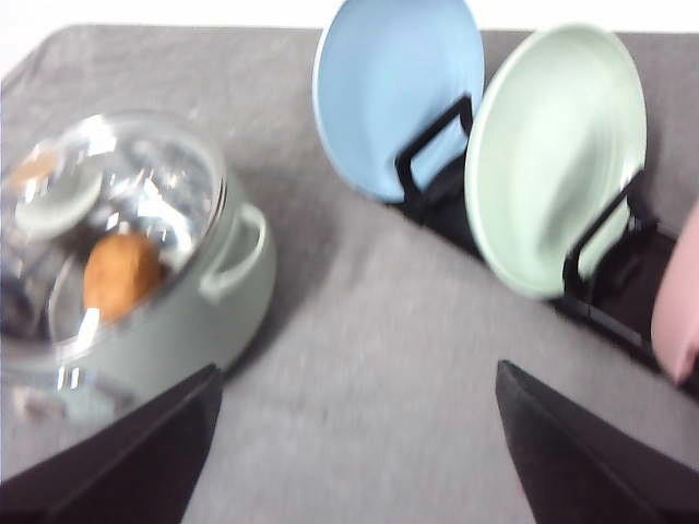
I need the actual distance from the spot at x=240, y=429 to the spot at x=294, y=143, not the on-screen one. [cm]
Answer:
34.8 cm
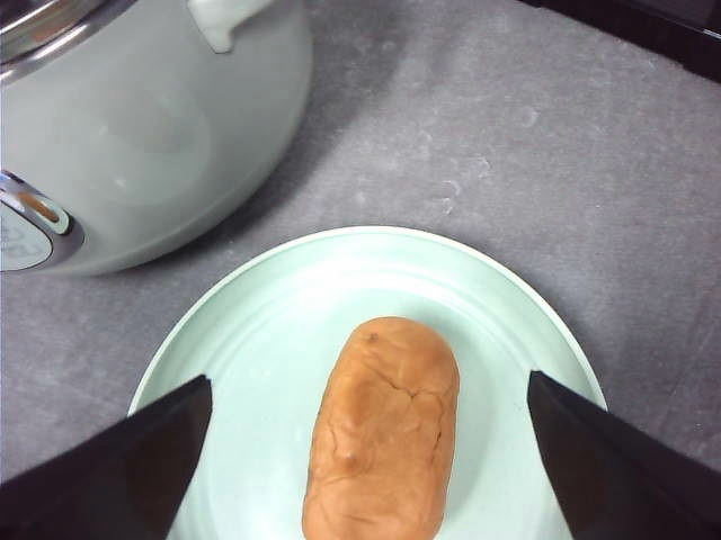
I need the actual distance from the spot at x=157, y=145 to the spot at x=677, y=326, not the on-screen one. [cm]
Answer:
24.0 cm
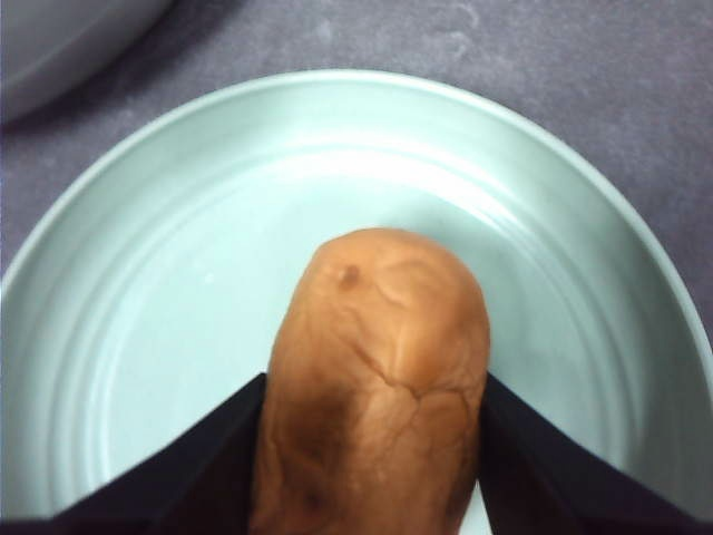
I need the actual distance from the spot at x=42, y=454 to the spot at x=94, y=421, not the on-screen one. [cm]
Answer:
1.6 cm
